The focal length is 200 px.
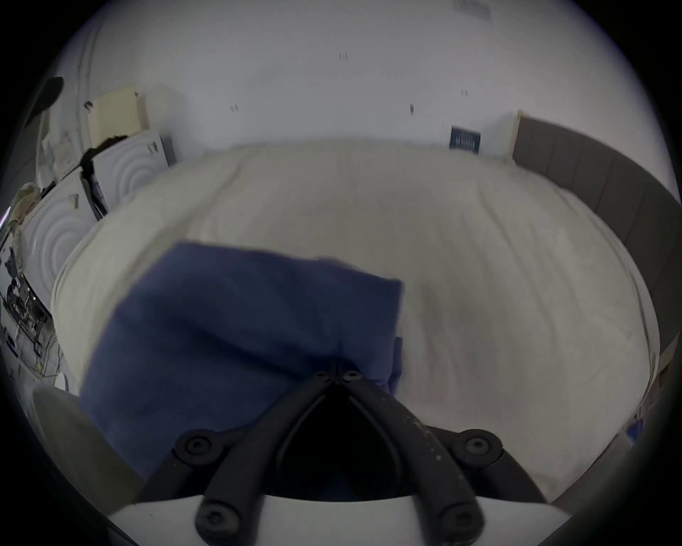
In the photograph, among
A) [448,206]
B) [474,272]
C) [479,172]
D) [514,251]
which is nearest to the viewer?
[474,272]

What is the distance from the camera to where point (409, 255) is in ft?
0.642

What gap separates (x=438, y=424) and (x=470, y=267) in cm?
15.5

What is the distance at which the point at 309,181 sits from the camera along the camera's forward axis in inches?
13.55

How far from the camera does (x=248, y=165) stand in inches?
19.06

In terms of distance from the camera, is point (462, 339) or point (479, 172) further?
point (479, 172)

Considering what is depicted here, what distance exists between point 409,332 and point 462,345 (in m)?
0.042

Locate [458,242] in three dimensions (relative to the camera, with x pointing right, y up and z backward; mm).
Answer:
(137, 36, -210)

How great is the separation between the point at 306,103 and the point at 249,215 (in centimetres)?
96.3

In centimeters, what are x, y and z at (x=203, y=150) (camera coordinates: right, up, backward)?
(-94.2, 83.6, -99.8)

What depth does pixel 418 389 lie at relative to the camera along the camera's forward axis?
10.7 centimetres

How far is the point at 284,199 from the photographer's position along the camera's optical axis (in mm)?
289

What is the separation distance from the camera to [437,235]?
0.721 feet

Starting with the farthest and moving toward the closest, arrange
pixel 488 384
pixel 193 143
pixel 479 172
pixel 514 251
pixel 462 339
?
pixel 193 143
pixel 479 172
pixel 514 251
pixel 462 339
pixel 488 384

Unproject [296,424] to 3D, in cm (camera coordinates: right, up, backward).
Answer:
(-1.5, -5.1, -5.5)

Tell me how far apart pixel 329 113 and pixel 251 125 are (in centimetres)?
46.3

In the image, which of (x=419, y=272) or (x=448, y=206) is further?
(x=448, y=206)

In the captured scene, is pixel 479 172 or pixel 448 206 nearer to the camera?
pixel 448 206

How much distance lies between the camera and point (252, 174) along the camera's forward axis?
40.6cm

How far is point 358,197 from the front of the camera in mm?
285

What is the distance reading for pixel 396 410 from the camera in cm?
6.0

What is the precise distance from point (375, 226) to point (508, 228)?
21.3 centimetres

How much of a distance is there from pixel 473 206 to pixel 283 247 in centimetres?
29.4
